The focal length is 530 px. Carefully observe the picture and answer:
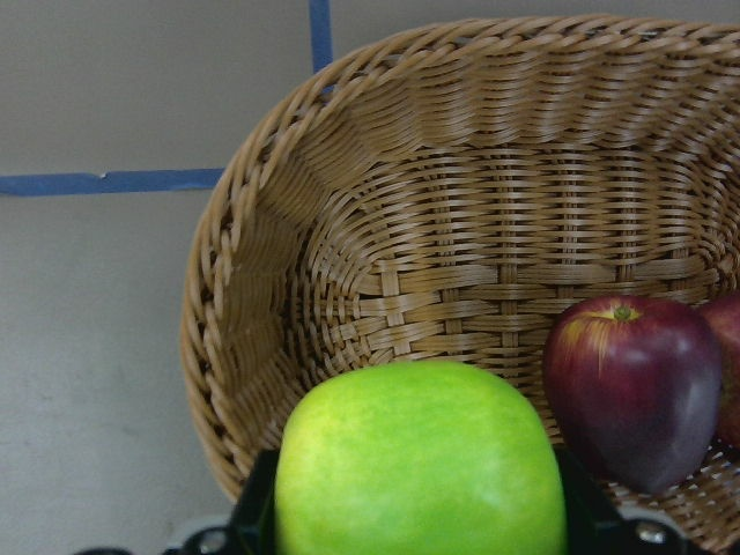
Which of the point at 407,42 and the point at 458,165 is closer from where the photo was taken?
the point at 407,42

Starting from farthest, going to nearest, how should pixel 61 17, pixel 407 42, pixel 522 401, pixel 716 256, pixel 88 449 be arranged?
pixel 716 256
pixel 88 449
pixel 61 17
pixel 407 42
pixel 522 401

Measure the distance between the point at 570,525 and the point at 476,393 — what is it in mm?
41

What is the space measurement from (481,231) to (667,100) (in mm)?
107

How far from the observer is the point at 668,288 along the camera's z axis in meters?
0.299

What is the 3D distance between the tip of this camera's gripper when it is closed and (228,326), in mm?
96

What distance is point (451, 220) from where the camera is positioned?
0.276 m

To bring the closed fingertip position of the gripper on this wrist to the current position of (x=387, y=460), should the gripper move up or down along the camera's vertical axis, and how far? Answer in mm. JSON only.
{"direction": "up", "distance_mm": 19}

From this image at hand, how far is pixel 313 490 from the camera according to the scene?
11.8 centimetres

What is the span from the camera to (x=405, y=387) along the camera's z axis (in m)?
0.134

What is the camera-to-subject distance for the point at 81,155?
24.8 centimetres

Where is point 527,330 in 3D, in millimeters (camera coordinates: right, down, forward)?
(81, 30, 286)

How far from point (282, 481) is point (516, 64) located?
187 millimetres

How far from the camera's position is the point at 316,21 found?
0.843 ft

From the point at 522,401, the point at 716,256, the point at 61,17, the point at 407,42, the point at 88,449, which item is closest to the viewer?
the point at 522,401

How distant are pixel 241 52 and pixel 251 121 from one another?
0.106ft

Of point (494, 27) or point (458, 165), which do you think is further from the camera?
point (458, 165)

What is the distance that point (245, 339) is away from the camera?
0.230 m

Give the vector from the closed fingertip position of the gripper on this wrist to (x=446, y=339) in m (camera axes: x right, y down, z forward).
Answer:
(0.026, -0.026, 0.120)

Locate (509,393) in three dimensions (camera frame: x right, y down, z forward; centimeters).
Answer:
(3.4, 3.1, 13.8)

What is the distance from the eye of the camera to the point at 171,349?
0.265m

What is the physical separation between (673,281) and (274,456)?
0.817 ft

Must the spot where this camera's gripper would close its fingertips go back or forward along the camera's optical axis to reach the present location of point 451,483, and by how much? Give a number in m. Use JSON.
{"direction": "back", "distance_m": 0.046}

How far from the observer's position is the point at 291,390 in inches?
10.26

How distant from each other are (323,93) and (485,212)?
0.367 feet

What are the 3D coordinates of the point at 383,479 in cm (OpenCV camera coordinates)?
(0.1, 4.4, 11.5)

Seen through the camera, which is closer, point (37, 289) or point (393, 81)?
point (393, 81)
